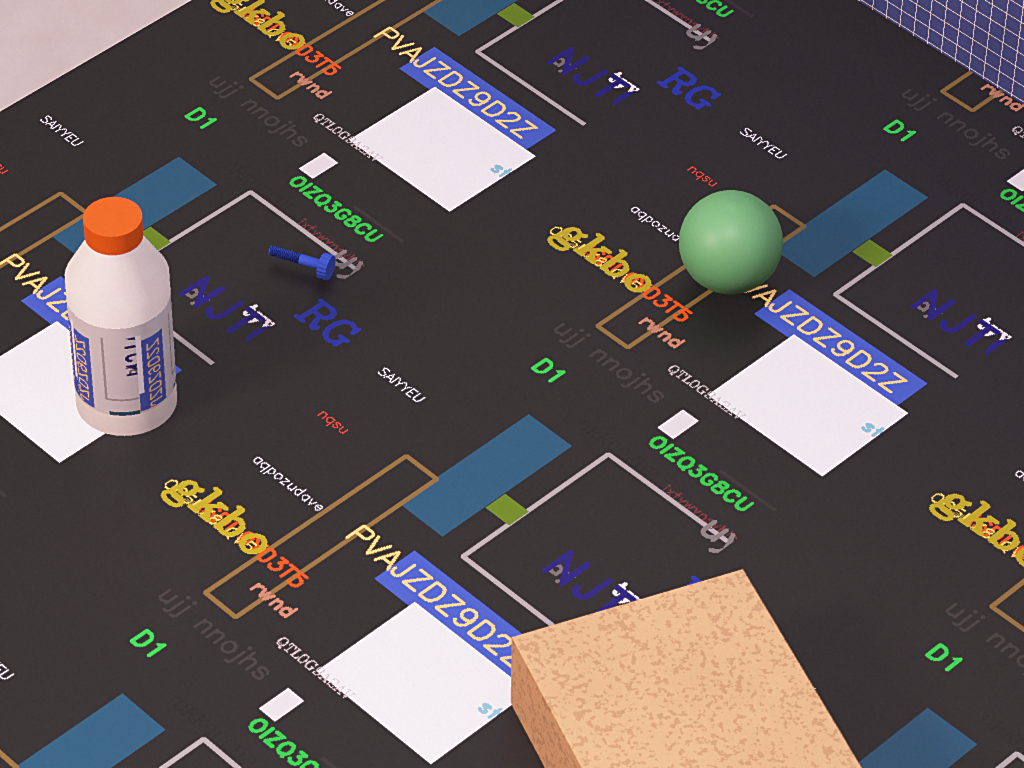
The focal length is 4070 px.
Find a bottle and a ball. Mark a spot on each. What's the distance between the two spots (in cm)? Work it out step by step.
Bottle: pixel (120, 323), depth ~ 208.9 cm
Ball: pixel (730, 242), depth ~ 218.9 cm
Difference in the image plane ~ 32.2 cm
Depth difference = 218.9 - 208.9 = 10.0 cm
Distance = sqrt(difference in the image plane**2 + depth difference**2) = sqrt(32.2**2 + 10.0**2) = 33.7 cm
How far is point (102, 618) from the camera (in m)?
2.06
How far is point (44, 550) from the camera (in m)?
2.09
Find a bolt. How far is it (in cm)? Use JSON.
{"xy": [319, 264], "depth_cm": 222.5}
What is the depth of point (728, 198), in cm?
220.1
